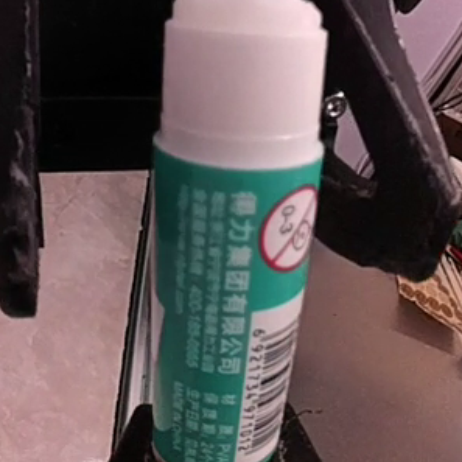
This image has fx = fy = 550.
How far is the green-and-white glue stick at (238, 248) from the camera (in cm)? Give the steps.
Real size ~ 1.8 cm
Endpoints: (152, 244), (309, 252)
Size in the image = sqrt((309 - 152)**2 + (252 - 244)**2) = 157 px
Depth = focal length * real size / size in the image = 550 * 1.8 / 157 = 6.3 cm
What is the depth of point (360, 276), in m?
0.748
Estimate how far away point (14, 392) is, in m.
0.377
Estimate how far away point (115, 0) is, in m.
0.113
